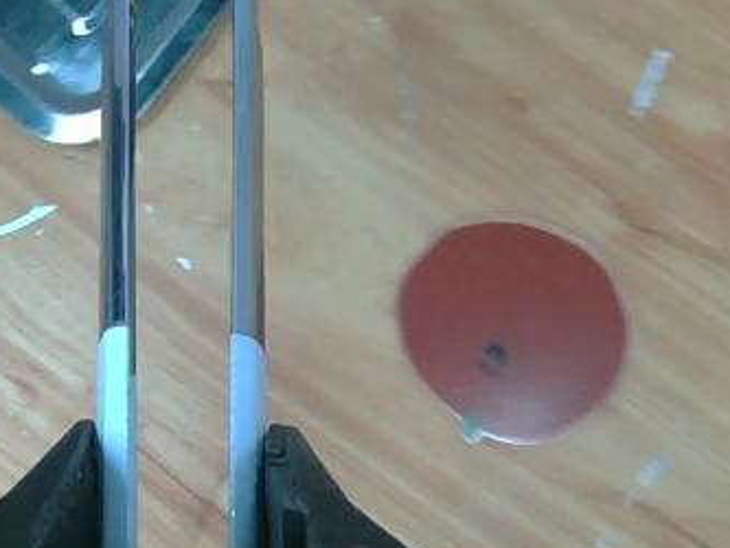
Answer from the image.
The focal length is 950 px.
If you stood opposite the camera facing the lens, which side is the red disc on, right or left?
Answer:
left
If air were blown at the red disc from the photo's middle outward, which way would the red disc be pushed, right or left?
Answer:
right
